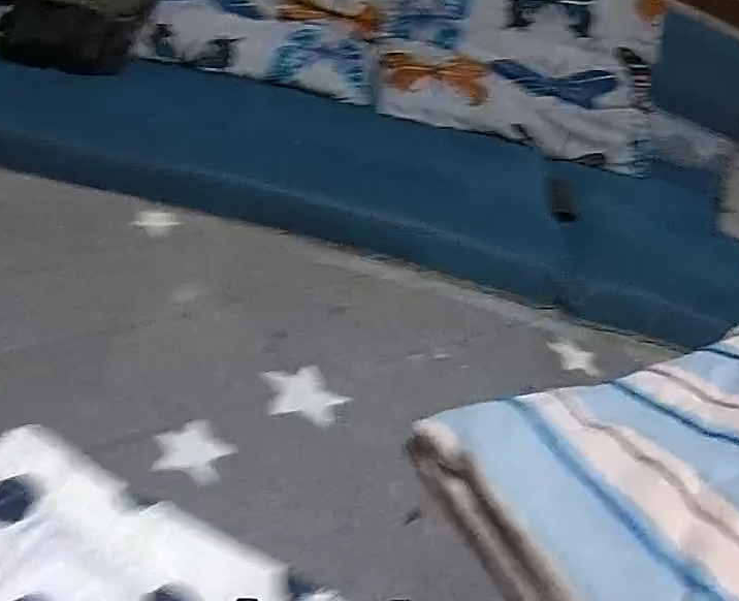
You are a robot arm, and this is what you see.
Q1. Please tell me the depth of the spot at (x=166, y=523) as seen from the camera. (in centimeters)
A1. That's 21.7 centimeters.

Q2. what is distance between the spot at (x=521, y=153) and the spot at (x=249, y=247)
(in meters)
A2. Roughly 1.230 meters.

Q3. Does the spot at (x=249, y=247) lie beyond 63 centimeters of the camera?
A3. No

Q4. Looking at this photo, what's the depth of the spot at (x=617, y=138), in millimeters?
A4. Estimated at 1590 millimeters.

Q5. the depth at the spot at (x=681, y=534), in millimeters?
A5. Looks like 223 millimeters.

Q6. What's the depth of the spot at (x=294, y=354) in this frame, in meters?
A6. Close to 0.300 meters.

